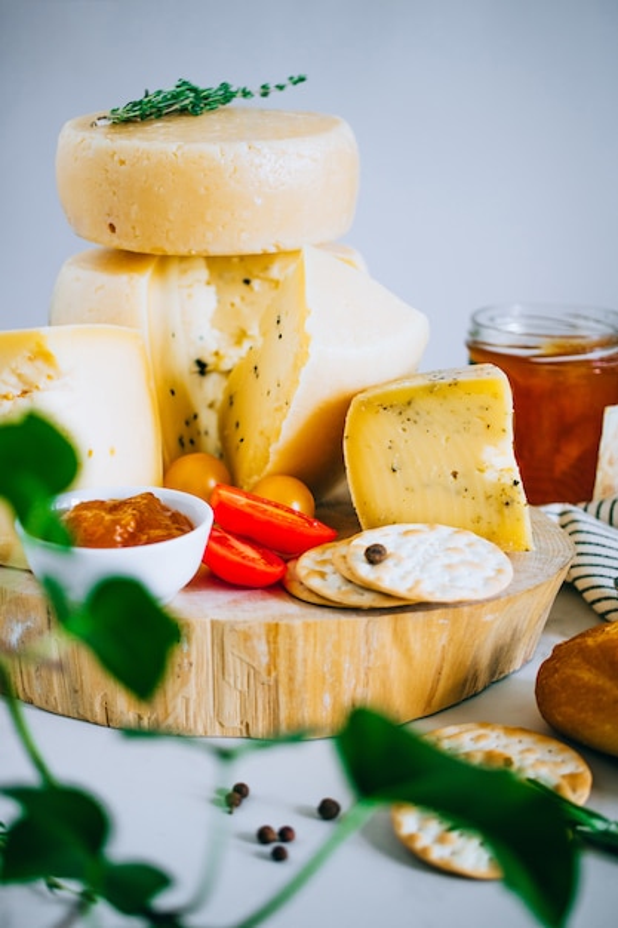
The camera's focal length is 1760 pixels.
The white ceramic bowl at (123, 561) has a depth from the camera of 0.636 m.
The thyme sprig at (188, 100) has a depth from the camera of 0.815 m.
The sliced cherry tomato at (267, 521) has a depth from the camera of 0.705 m.
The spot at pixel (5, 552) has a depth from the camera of 0.705 m.
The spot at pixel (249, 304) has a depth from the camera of 0.800 m.
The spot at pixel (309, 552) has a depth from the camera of 0.699 m.
